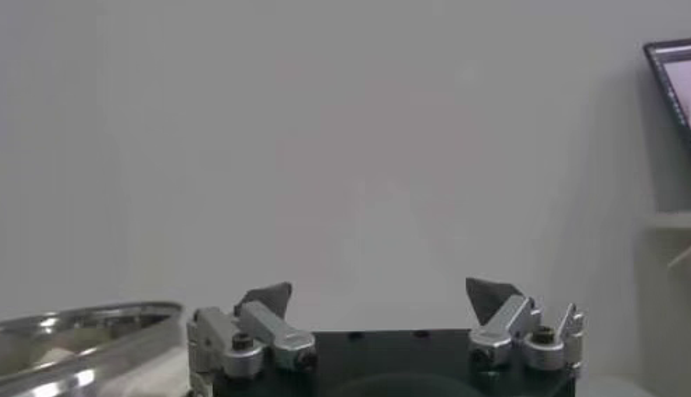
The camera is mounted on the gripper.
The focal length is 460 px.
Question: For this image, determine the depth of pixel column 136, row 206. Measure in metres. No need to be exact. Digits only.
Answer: 0.68

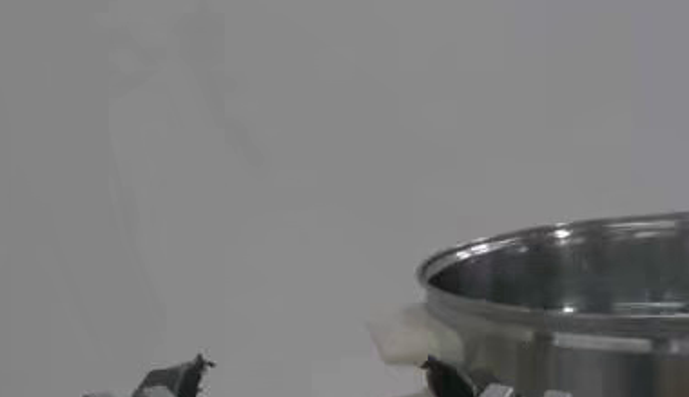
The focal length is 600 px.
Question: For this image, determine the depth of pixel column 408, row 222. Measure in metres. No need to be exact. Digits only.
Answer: 0.69

